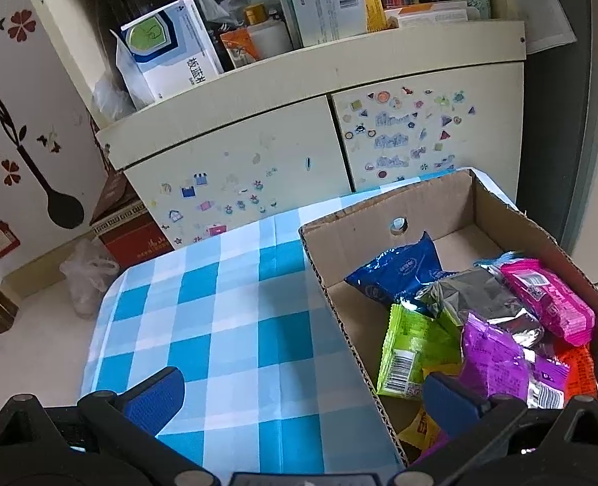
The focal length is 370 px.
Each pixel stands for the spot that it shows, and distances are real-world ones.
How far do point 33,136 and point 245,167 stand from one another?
766 millimetres

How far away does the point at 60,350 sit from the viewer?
851 millimetres

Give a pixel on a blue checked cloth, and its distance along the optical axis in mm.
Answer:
(226,323), 384 mm

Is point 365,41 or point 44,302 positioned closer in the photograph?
point 365,41

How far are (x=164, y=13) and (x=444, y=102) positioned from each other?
33.9cm

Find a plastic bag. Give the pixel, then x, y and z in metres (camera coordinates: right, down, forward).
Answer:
(86, 277), at (-0.518, 0.070, 0.800)

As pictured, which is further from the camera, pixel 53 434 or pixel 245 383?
pixel 245 383

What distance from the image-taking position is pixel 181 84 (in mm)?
388

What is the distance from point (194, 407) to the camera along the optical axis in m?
0.32

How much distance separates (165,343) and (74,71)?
0.34 meters

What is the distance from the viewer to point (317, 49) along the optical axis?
35.9cm

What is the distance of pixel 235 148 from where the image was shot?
425 millimetres

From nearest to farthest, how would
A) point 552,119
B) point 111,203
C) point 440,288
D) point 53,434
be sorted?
point 53,434 → point 440,288 → point 552,119 → point 111,203

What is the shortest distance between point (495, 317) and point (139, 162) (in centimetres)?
40.7

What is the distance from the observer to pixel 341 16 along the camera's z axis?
33.8 cm

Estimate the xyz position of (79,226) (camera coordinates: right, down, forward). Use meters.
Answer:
(-0.672, -0.066, 1.003)

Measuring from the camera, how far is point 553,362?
202 mm

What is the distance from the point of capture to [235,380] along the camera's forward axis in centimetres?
32.8

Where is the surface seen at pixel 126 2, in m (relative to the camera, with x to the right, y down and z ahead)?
(-0.213, -0.309, 0.359)

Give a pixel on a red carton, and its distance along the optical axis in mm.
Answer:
(125, 238), 683 mm

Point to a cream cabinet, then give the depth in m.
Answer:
(296,143), 0.431 m

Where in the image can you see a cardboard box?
(340, 289)
